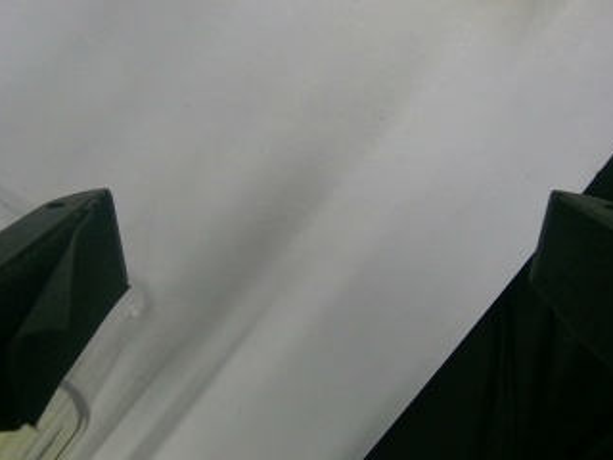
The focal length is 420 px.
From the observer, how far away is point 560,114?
18.8 centimetres

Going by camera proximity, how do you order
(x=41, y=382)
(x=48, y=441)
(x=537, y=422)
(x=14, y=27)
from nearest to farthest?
(x=41, y=382) < (x=14, y=27) < (x=48, y=441) < (x=537, y=422)

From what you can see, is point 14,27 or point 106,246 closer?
point 106,246

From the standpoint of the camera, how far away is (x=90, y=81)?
152 mm

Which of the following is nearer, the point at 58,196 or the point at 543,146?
the point at 58,196

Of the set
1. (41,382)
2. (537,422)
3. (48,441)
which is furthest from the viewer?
(537,422)

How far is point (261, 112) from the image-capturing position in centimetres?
16.5

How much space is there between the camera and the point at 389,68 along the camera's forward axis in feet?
0.561

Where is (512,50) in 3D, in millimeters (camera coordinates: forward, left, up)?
(179, -90, 78)

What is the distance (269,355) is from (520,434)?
171 millimetres

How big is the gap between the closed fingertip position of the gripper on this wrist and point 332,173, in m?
0.070

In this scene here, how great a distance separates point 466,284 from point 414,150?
0.069m

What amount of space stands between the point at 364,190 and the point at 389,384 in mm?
95

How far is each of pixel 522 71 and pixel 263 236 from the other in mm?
134

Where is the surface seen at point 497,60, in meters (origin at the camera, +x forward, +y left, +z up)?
(0.178, -0.083, 0.073)

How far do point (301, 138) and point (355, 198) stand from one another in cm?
3.4

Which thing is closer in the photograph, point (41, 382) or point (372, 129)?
point (41, 382)

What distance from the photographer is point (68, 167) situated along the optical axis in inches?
6.16

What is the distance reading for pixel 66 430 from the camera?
0.575 feet

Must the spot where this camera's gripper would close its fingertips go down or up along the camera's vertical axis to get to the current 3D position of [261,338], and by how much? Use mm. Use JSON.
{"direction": "down", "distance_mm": 52}

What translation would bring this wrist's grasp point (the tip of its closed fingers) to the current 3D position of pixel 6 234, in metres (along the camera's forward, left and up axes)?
(-0.039, 0.055, -0.005)

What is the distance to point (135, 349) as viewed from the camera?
174mm

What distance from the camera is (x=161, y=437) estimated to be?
0.184 meters

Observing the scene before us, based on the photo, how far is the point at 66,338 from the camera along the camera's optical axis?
0.071m

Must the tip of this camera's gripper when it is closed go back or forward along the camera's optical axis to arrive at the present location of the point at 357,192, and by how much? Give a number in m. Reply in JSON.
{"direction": "forward", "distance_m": 0.071}

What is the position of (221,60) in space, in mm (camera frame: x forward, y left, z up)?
(159, 32, 65)

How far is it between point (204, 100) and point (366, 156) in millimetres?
69
